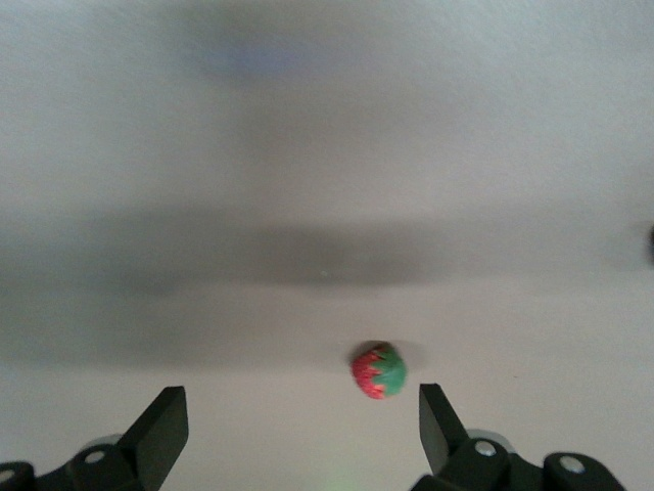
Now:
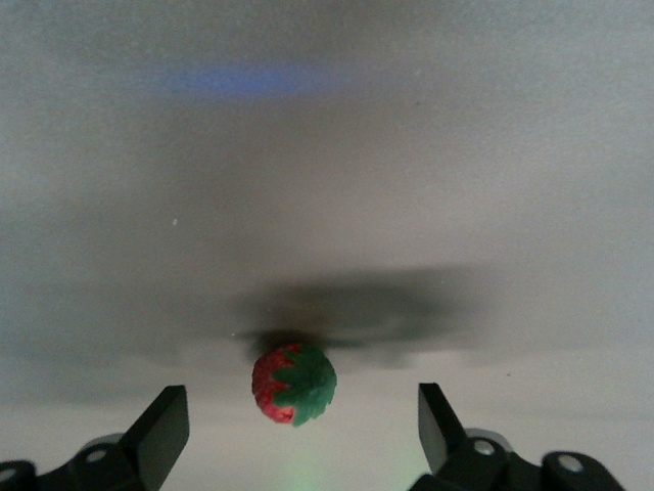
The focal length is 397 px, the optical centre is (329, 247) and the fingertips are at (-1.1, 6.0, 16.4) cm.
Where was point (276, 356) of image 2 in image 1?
[372, 354]
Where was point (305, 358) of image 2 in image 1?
[389, 356]
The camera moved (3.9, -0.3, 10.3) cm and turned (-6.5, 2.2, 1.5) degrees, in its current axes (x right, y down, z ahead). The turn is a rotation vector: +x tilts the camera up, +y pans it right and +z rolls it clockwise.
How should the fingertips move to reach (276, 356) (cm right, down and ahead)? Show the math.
Same point in image 1: (372, 354)
Lens distortion: small
Without the rotation = (372, 354) rotated by (6.5, -2.2, -1.5) degrees = (358, 306)
Parallax in x = 358 - 276 = 82 px
Pixels from centre = 358 - 329 = 29 px
Depth = (focal length * move right - pixels from centre * move ahead) / parallax = (397 * 3.9 - 29 * 10.3) / 82 = (1548.3 - 298.7) / 82 = 1249.6 / 82 = 15.2 cm
Right of the camera = (x - centre x) * depth / focal length = (276 - 329) * 15.2 / 397 = -2.0 cm
Down from the camera = (y - centre y) * depth / focal length = (356 - 247) * 15.2 / 397 = 4.2 cm
Offset = (right, down, depth) - fingertips = (-2.0, 4.2, 15.2) - (-1.1, 6.0, 16.4) = (-0.9, -1.8, -1.2) cm
Between the fingers? no
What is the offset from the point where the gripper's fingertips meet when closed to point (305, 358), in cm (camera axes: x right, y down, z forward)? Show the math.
Same point in image 1: (389, 356)
Lens distortion: small
Without the rotation = (389, 356) rotated by (6.5, -2.2, -1.5) degrees = (374, 307)
Parallax in x = 374 - 305 = 69 px
Pixels from centre = 374 - 329 = 45 px
Depth = (focal length * move right - pixels from centre * move ahead) / parallax = (397 * 3.9 - 45 * 10.3) / 69 = (1548.3 - 463.5) / 69 = 1084.8 / 69 = 15.7 cm
Right of the camera = (x - centre x) * depth / focal length = (305 - 329) * 15.7 / 397 = -0.9 cm
Down from the camera = (y - centre y) * depth / focal length = (358 - 247) * 15.7 / 397 = 4.4 cm
Offset = (right, down, depth) - fingertips = (-0.9, 4.4, 15.7) - (-1.1, 6.0, 16.4) = (0.2, -1.6, -0.7) cm
Between the fingers? maybe
